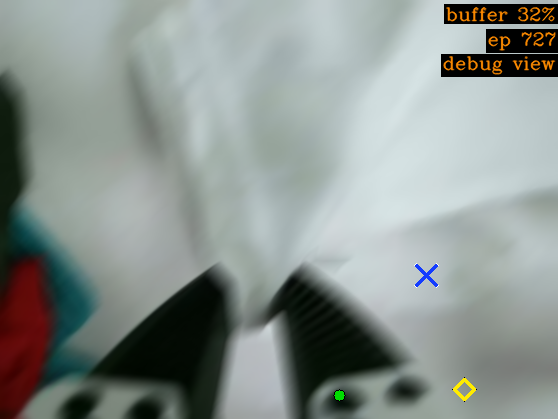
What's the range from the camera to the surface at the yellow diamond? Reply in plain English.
Looking through the camera, the surface at the yellow diamond is about 9.9 in away.
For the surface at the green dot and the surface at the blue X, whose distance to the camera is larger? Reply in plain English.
Looking at the surface at the green dot and the surface at the blue X, the one further back is the surface at the blue X.
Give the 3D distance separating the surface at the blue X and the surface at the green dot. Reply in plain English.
The distance from the surface at the blue X to the surface at the green dot is 6.1 in.
